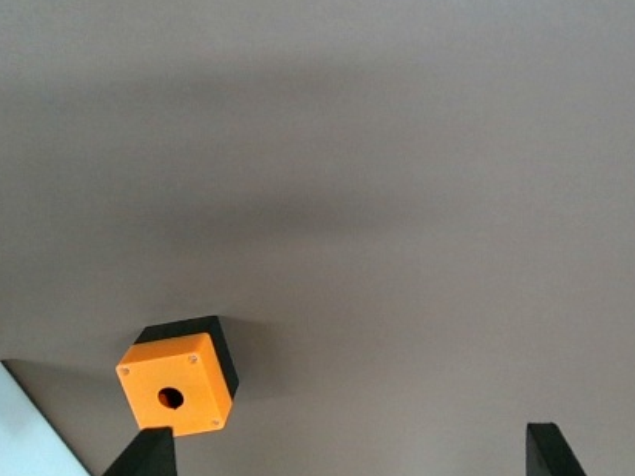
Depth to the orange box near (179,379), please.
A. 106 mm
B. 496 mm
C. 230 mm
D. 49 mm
B.
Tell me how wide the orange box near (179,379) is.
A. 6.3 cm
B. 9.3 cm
B.
